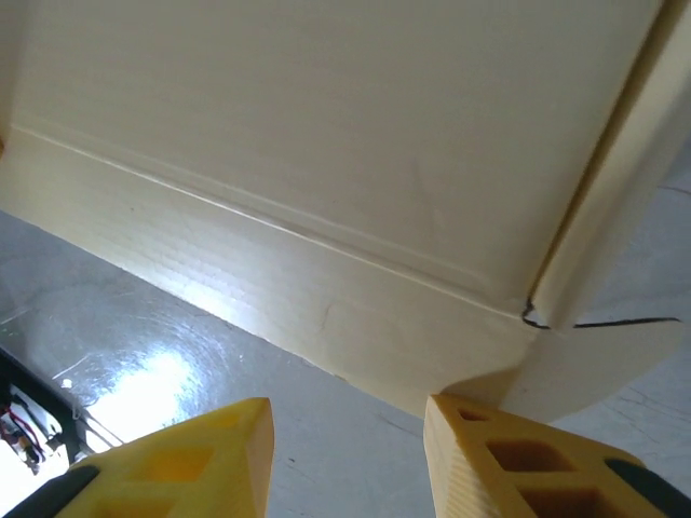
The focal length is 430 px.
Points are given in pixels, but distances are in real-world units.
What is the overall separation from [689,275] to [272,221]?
3.53 inches

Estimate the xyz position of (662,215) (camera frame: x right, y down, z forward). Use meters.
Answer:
(0.067, -0.009, 0.088)

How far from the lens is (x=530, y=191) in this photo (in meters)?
0.065

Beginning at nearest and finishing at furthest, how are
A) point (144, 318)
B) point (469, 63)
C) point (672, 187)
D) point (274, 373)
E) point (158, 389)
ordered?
point (469, 63) → point (672, 187) → point (274, 373) → point (144, 318) → point (158, 389)

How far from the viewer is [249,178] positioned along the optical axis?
0.088 m

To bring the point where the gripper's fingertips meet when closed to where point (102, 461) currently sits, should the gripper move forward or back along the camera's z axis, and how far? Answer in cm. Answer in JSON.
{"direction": "back", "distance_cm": 2.7}

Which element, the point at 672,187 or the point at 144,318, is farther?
the point at 144,318

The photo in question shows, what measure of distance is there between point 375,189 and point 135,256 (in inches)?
2.99

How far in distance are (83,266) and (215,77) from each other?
165 millimetres

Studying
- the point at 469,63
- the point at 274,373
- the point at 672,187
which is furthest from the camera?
the point at 274,373

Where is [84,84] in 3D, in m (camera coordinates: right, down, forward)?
(-0.063, -0.043, 0.103)

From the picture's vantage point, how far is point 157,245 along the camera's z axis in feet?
0.364

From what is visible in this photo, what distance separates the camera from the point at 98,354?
24.0cm

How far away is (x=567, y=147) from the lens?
0.060 metres

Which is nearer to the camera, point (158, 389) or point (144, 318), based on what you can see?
point (144, 318)

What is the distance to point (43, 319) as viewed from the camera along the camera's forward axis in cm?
25.7

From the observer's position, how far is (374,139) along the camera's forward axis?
0.239 ft

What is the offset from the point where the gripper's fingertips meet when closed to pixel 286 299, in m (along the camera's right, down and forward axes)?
(-0.014, -0.026, 0.003)

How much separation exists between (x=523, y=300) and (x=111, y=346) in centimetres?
22.5

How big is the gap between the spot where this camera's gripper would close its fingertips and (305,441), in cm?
9.9

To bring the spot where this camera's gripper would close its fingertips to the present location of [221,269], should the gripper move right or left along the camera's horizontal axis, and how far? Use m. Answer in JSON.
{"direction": "left", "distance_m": 0.030}

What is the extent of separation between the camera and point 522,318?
2.88 inches

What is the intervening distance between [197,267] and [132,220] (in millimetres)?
24

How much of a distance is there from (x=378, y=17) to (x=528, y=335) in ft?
0.192

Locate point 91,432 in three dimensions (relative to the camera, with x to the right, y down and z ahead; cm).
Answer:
(-17.7, 12.2, 29.9)

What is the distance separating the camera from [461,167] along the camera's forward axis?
2.68 inches
